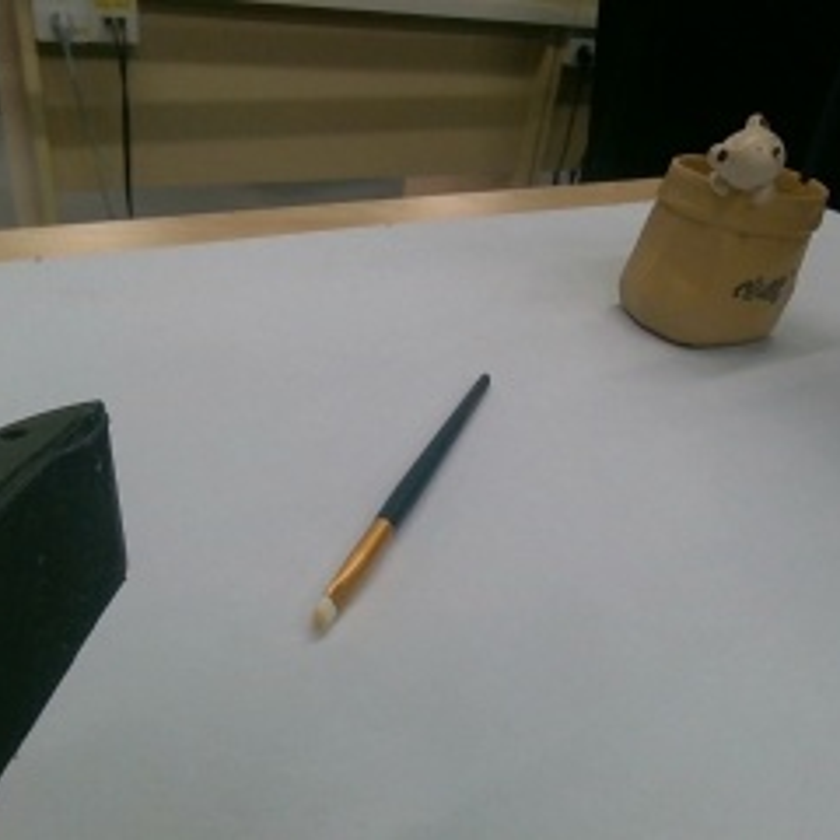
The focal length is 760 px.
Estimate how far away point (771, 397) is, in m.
0.34
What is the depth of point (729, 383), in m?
0.35
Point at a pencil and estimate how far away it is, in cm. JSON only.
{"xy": [404, 498], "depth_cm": 24.0}
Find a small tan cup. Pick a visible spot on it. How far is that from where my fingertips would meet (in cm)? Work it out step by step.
Where the fingertips would meet: at (483, 433), depth ≈ 11.2 cm
Small tan cup: at (722, 243), depth ≈ 34.7 cm
Ahead = object depth - fingertip depth = 34.7 - 11.2 = 23.5 cm
Right of the fingertips ≈ 13.0 cm
Down from the fingertips ≈ -8.3 cm
Distance = √(ahead² + right² + down²) = √(23.5² + 13.0² + (-8.3)²) = 28.1 cm
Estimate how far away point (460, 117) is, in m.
1.81
